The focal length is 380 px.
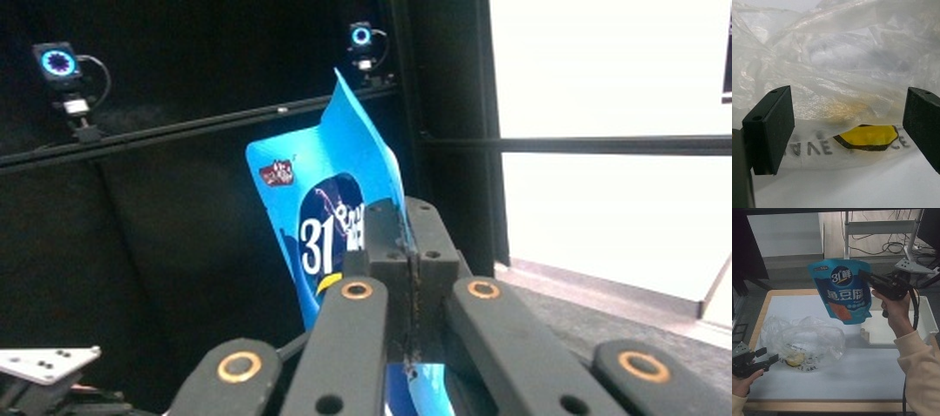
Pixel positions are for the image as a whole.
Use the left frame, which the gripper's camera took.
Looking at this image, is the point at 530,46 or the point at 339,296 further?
the point at 530,46

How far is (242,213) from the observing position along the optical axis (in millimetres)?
1246

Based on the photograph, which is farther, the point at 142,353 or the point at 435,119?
the point at 435,119

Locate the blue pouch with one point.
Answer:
(334, 226)

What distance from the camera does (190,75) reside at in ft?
3.60

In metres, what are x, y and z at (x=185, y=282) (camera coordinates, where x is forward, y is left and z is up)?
(1.185, 0.569, -0.234)

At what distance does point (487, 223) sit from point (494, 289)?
1.39 meters

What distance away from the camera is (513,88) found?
65.44 inches

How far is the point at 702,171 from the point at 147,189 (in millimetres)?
1761

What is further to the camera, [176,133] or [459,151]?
[459,151]

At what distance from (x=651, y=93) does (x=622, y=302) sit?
827 mm

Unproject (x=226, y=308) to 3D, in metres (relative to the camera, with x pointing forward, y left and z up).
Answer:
(1.276, 0.471, -0.346)

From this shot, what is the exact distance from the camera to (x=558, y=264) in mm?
1752

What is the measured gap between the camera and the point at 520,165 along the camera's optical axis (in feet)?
5.72

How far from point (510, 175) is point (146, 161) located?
4.965 feet

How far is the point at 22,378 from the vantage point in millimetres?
318

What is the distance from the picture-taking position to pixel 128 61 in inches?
39.70

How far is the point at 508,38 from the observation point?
159.9 cm
